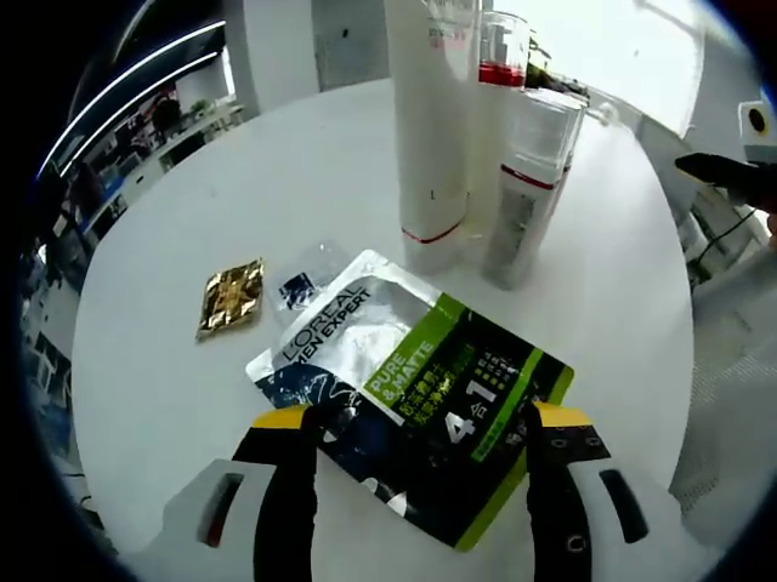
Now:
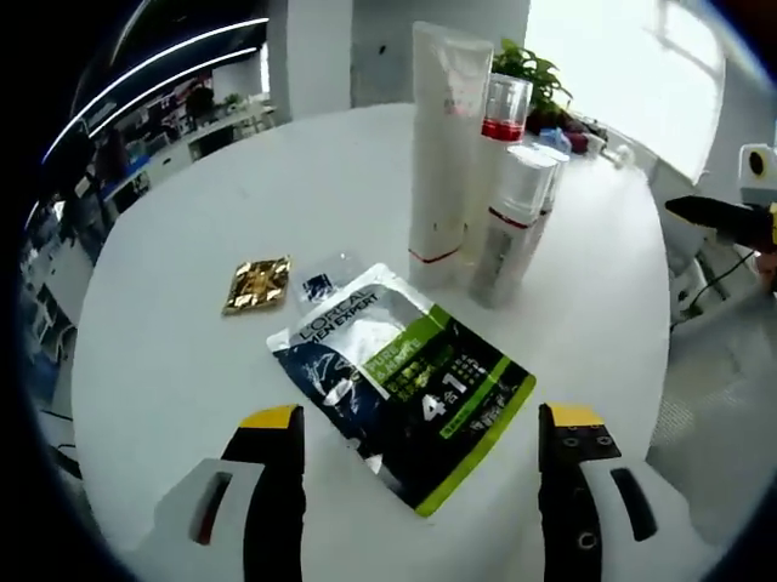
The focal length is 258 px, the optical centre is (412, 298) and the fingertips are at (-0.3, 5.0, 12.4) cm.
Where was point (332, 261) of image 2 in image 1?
[311, 255]
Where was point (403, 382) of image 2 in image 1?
[418, 400]
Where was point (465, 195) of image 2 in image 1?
[465, 156]
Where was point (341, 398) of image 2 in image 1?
[344, 432]
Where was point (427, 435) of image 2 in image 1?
[457, 461]
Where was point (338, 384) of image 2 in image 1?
[337, 415]
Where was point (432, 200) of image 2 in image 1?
[426, 165]
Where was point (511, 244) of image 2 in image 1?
[533, 209]
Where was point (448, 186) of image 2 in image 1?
[444, 145]
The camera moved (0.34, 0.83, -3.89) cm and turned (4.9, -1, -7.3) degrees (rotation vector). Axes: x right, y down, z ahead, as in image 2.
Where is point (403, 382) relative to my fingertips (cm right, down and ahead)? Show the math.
Same point in image 1: (418, 400)
Lens distortion: small
With the camera's turn undone = (418, 400) rotated by (-4.9, 1, 7.3) degrees = (408, 427)
Parallax in y = 427 − 382 = 45 px
Pixels from centre = 427 − 298 = 129 px
Depth = (focal length × move down − pixels from centre × move ahead) ÷ parallax = (258 × 0.83 − 129 × (-3.89)) ÷ 45 = (214.14 − (-501.81)) ÷ 45 = 715.95 ÷ 45 = 15.9 cm
Right of the camera ≈ -0.6 cm
Down from the camera ≈ 5.4 cm
From the fingertips = (right, down, depth) − fingertips = (-0.6, 5.4, 15.9) − (-0.3, 5.0, 12.4) = (-0.3, 0.4, 3.5) cm
Between the fingers? no
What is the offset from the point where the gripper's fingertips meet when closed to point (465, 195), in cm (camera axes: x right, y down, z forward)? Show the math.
Same point in image 1: (465, 156)
Lens distortion: too large to triangulate
Depth by eye ≈ 15.7 cm
Right of the camera ≈ 3.5 cm
Down from the camera ≈ -6.7 cm
From the fingertips = (right, down, depth) − fingertips = (3.5, -6.7, 15.7) − (-0.3, 5.0, 12.4) = (3.8, -11.7, 3.3) cm
Between the fingers? no
